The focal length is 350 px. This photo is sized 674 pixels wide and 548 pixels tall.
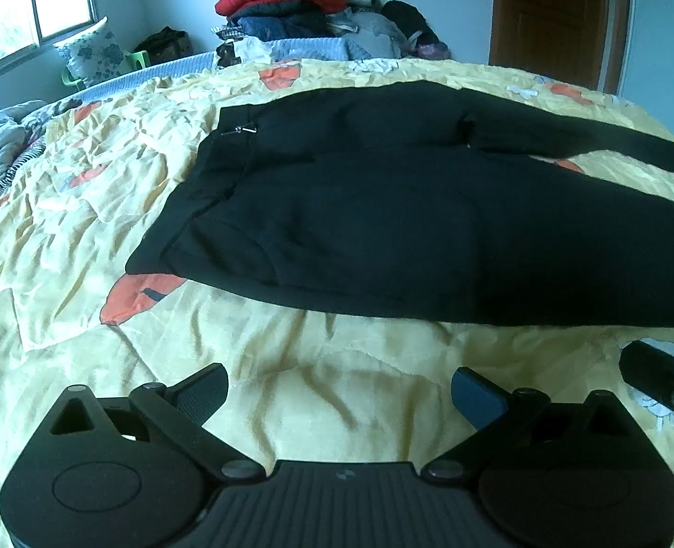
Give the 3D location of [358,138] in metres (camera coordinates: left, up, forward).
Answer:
(-0.020, 0.129, 0.318)

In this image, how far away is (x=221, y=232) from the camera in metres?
0.244

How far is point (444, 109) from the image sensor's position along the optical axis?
0.316 metres

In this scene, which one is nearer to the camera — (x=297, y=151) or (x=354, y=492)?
(x=354, y=492)

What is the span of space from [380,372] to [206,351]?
9.6cm

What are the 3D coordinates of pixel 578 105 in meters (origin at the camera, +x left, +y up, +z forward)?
(-0.426, 0.306, 0.462)

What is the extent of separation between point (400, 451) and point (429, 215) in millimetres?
152

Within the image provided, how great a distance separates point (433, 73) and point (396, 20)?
5.853 ft

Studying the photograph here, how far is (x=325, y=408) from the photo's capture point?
0.154 m

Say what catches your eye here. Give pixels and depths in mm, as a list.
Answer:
- yellow bedspread (300,383): 165 mm
- waistband (198,204): 273 mm

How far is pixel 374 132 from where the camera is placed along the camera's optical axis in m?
0.313

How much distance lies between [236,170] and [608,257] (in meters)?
0.327

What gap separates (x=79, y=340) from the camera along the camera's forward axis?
0.624ft

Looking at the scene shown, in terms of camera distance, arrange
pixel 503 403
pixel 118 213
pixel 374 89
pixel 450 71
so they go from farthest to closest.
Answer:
pixel 450 71 > pixel 374 89 > pixel 118 213 > pixel 503 403

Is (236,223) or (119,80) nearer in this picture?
(236,223)

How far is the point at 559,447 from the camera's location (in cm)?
5.8

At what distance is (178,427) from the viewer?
0.236ft

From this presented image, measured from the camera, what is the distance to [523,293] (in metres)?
0.190
